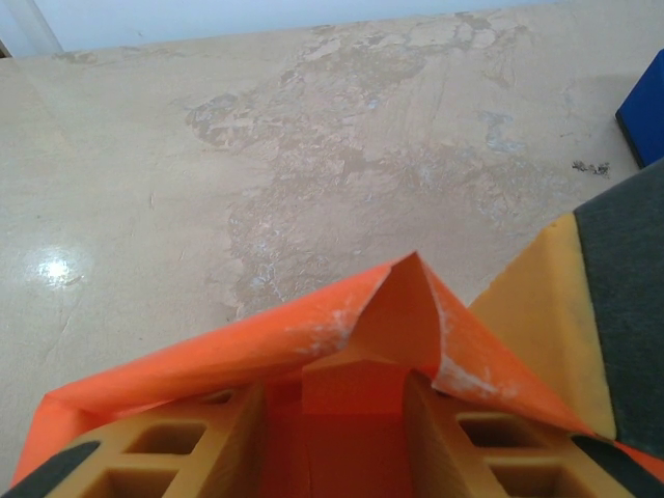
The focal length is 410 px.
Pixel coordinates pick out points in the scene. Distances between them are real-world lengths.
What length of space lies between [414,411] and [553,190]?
0.978ft

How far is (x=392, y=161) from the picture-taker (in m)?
0.34

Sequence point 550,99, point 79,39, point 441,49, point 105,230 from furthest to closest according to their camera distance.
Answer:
point 79,39 > point 441,49 > point 550,99 > point 105,230

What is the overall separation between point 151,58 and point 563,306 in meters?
0.49

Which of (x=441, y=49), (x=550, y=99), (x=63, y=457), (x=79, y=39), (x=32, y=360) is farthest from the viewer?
(x=79, y=39)

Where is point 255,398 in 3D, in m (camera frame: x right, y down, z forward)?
(-0.015, 0.032, 0.085)

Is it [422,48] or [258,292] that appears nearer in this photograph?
[258,292]

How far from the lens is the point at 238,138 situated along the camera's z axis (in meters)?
0.36

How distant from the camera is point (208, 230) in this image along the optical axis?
30.7cm

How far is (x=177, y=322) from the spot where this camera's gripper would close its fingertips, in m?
0.20

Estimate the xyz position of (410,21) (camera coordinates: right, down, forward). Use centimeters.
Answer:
(9.7, -26.6, 47.3)

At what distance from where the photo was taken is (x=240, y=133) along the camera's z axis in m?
0.37

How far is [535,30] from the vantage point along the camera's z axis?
1.490 feet

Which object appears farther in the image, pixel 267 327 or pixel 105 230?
pixel 105 230

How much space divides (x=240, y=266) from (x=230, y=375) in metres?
0.22

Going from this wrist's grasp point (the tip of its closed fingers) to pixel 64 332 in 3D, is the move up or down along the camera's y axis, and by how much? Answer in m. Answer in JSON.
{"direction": "down", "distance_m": 0.022}

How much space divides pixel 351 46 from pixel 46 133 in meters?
0.32

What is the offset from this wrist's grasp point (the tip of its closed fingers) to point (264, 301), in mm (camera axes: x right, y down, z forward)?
(-44, 3, 179)

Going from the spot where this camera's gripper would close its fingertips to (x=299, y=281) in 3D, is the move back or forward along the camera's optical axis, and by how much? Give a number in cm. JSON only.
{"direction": "forward", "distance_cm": 18.7}

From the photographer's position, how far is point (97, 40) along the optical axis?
0.50m

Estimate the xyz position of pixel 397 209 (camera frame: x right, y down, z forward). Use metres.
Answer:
(0.054, -0.029, 0.314)

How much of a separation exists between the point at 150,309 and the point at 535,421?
25.6cm

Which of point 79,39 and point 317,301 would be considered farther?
point 79,39

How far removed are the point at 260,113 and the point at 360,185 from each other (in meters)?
0.13

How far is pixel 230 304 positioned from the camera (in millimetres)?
272

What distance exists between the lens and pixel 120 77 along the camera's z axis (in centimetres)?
42.3

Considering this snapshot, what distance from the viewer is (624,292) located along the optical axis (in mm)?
60
